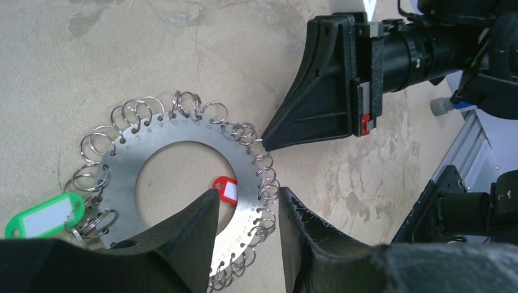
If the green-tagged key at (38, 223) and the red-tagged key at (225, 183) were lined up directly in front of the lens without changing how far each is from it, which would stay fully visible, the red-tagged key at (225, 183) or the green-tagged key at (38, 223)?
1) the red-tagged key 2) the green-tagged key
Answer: 2)
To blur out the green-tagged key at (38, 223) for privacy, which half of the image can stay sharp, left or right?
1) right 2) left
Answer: 1)
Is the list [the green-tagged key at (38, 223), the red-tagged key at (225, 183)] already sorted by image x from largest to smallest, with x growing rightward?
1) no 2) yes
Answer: 1)
